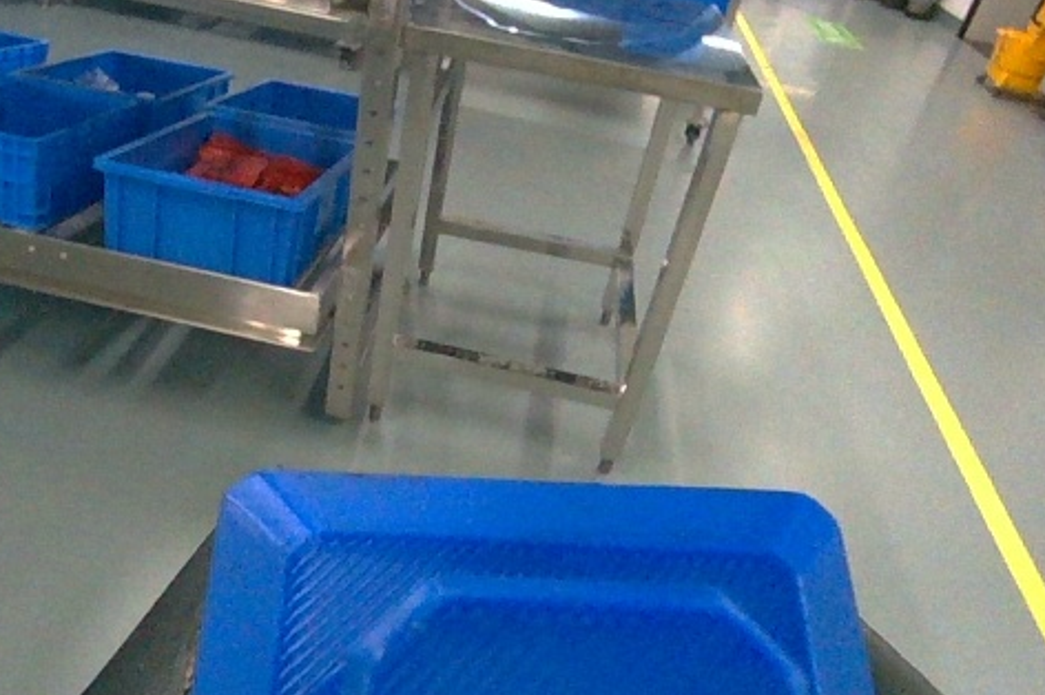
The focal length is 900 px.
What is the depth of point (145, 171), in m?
1.427
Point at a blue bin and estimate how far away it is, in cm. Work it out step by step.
Position in the image: (439, 658)
Edges: (200, 655), (866, 655)
Size in pixels = 866 - 200 = 666 px
Actual size ≈ 5.0 cm
Depth = focal length · actual size / size in pixels = 900 · 5.0 / 666 = 6.8 cm
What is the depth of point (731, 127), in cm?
136.6
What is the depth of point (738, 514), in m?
0.069
